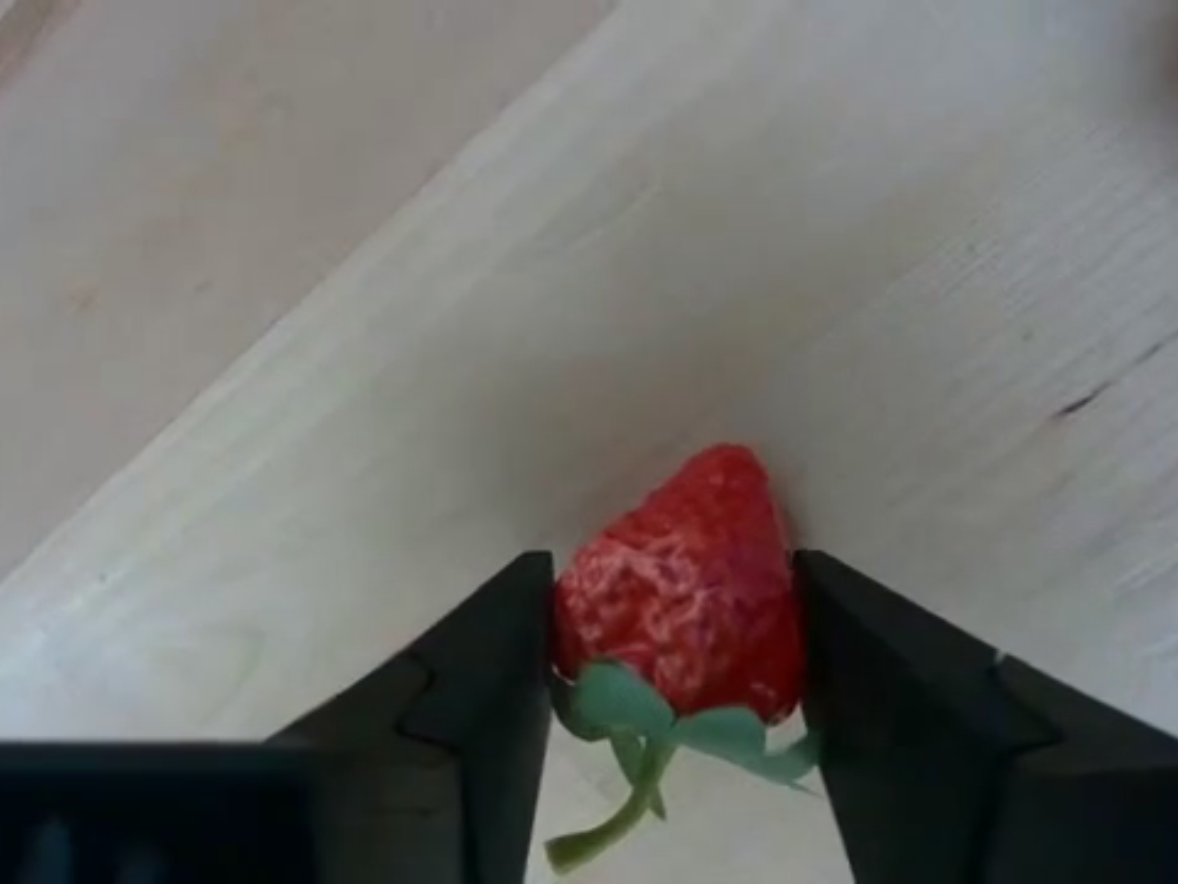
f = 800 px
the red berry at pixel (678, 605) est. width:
2.8 centimetres
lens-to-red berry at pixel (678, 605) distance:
9.5 centimetres
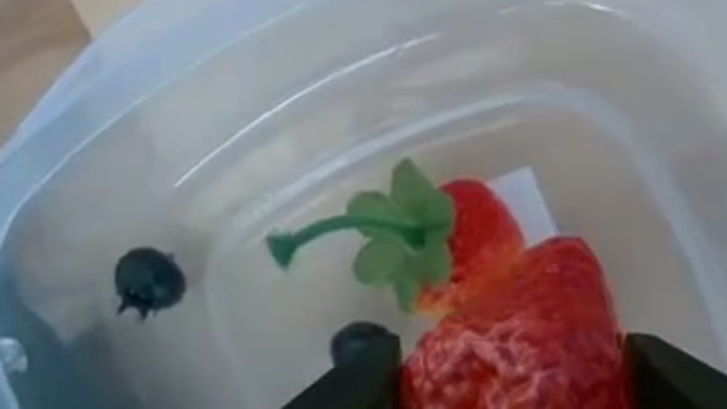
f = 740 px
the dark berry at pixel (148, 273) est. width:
1.3 centimetres
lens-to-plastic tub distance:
14.8 centimetres
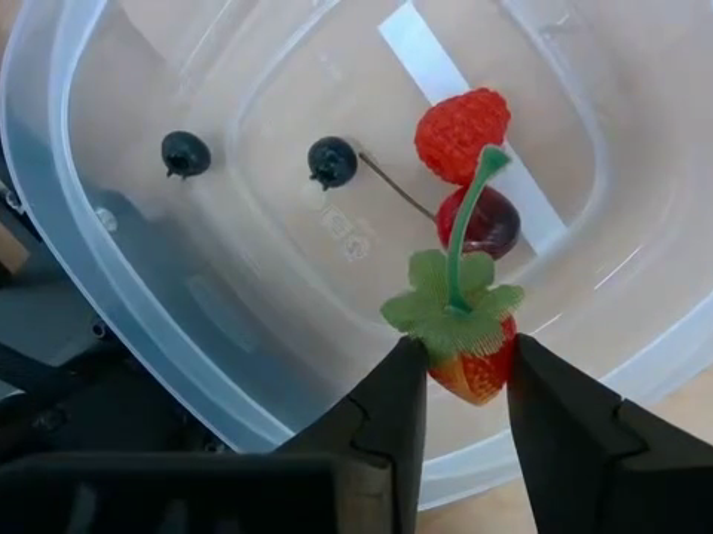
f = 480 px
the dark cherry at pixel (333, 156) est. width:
1.5 centimetres
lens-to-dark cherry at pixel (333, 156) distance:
14.8 centimetres
